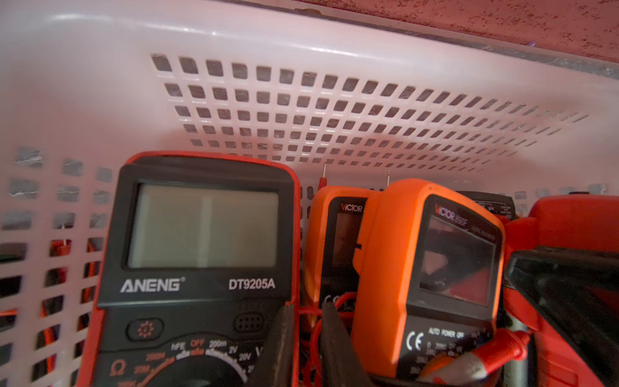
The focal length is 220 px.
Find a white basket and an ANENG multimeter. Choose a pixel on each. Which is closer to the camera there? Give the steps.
White basket: pixel (512, 121), depth ≈ 14.0 cm
ANENG multimeter: pixel (198, 281), depth ≈ 9.6 cm
Compare the depths: 9.6 < 14.0
Closer to the camera: ANENG multimeter
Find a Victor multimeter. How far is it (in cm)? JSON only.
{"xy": [428, 254], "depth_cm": 9.8}
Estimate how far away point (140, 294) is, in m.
0.089
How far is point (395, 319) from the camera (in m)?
0.089
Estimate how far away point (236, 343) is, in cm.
9.2
